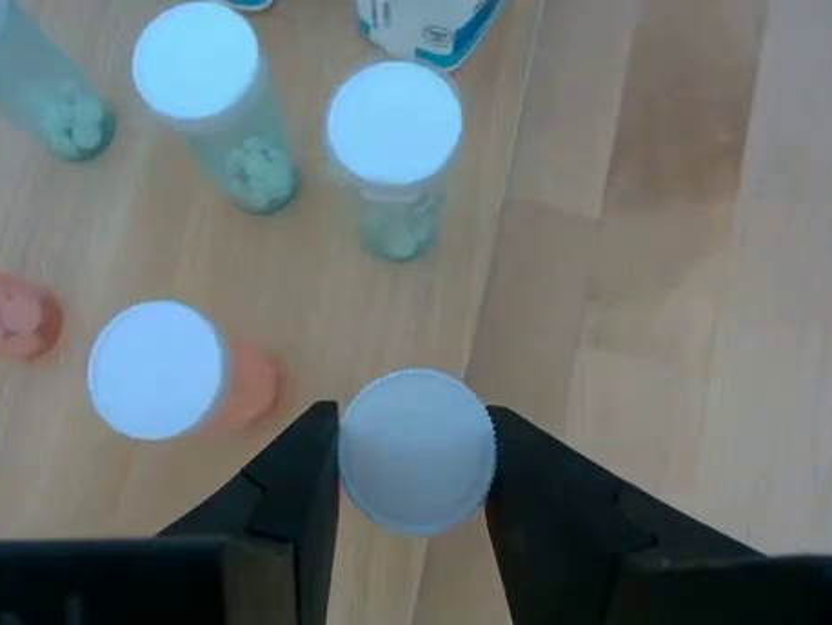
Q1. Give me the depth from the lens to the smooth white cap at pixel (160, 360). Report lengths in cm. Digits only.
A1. 10.9

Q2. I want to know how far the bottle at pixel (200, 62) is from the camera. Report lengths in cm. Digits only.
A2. 11.7

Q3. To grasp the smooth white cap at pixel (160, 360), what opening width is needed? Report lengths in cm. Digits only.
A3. 2.6

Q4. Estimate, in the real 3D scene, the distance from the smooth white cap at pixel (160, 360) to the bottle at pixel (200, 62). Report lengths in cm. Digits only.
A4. 6.0

